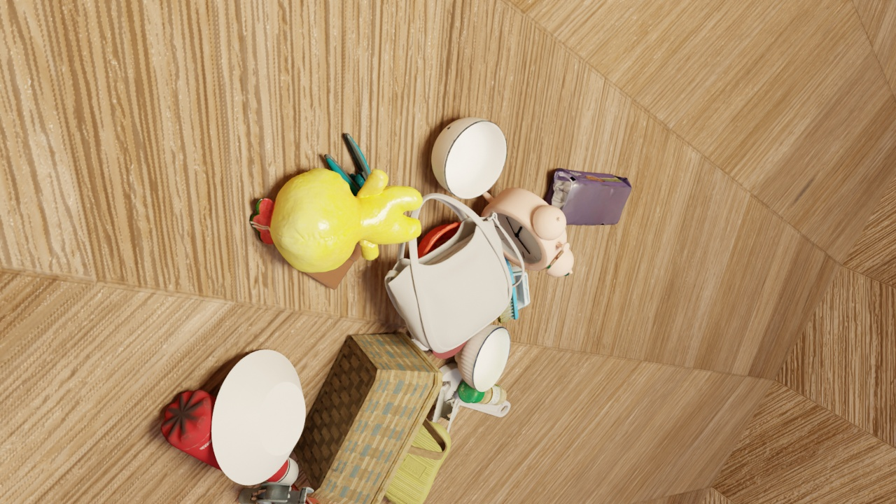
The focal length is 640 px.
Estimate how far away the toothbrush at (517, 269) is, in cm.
117.3
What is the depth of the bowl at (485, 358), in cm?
112.0
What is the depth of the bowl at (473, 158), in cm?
90.4
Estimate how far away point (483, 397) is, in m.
1.16
